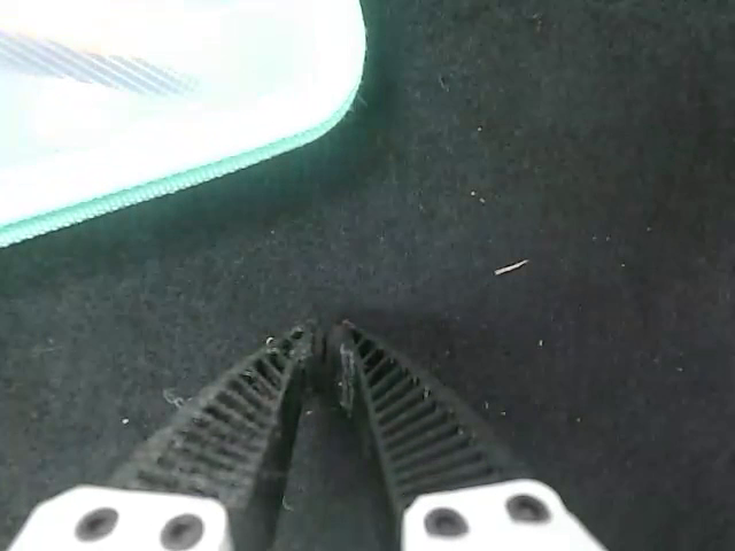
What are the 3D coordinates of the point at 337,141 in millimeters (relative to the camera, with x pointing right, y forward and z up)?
(-7, 145, 36)

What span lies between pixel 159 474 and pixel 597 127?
139mm

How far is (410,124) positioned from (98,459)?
12.4cm

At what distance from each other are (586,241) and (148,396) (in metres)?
0.127

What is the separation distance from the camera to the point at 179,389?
140 mm

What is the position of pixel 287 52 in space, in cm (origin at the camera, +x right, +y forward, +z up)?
(-2.0, 14.4, 6.0)

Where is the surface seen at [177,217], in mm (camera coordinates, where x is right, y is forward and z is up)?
(-50, 142, 14)

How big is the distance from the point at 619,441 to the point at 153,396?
0.418 ft

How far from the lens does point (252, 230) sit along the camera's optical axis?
0.469 ft

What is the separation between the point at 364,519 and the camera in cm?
14.0

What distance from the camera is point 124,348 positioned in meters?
0.140

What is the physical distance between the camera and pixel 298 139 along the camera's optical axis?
142mm

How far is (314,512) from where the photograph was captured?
0.457ft

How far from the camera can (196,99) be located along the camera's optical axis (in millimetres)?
143

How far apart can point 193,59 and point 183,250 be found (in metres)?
0.053

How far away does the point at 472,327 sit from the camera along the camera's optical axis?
144 mm

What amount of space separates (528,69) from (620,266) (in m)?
0.061

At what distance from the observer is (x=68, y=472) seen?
0.138 m
